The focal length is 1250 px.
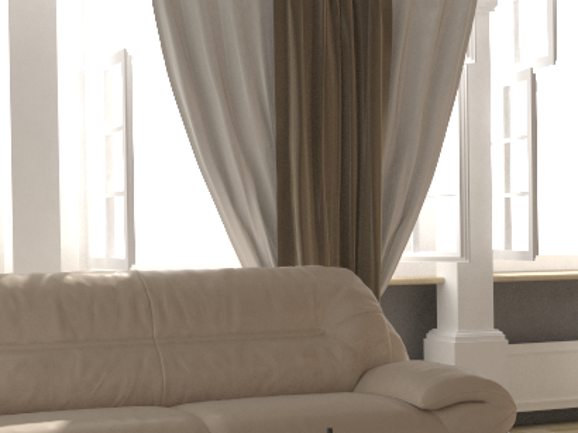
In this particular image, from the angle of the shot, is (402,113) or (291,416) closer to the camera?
(291,416)

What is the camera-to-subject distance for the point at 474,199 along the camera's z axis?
604 centimetres

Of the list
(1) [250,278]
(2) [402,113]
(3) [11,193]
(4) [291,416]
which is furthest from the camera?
(2) [402,113]

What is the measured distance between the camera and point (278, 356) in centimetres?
431

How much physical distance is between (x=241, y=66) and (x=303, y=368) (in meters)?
1.45

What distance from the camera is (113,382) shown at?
13.3 feet

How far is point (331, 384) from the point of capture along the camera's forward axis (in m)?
4.39

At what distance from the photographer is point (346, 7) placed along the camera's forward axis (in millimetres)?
5324

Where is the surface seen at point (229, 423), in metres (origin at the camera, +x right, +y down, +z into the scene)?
(-0.18, 0.62, 3.73)

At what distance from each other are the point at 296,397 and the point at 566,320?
2955 millimetres

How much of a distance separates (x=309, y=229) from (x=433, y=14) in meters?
1.15

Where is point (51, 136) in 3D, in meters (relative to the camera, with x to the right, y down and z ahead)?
(-0.99, -0.34, 5.25)

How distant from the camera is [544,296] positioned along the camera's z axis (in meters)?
6.62

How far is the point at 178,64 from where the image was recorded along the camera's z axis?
5076 mm

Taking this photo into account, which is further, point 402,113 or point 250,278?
point 402,113

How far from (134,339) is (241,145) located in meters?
1.30

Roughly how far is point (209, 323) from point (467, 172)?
6.37ft

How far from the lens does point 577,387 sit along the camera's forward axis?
6.56 metres

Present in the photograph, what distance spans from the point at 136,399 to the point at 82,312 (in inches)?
13.5

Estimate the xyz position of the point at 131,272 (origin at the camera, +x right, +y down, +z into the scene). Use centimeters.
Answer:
(-55, 20, 440)

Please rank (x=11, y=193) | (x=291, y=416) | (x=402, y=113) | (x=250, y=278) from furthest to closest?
1. (x=402, y=113)
2. (x=11, y=193)
3. (x=250, y=278)
4. (x=291, y=416)

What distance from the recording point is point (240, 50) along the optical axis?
17.0 ft
